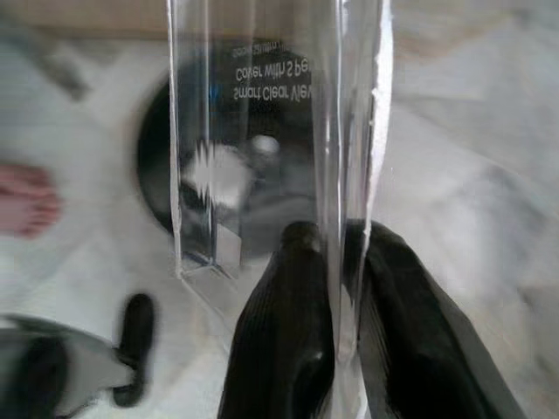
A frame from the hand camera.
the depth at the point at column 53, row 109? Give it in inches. Around 32.3 inches
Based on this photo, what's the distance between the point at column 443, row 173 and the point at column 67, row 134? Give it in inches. Around 33.1 inches
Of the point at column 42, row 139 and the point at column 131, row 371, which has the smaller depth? The point at column 131, row 371
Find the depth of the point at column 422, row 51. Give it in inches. Around 32.1 inches
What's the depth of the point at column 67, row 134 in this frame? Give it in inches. Around 31.8 inches
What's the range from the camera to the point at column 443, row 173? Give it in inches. Around 30.1 inches
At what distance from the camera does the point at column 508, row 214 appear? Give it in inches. Around 29.6 inches
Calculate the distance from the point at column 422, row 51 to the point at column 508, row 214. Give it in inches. Around 16.2 inches
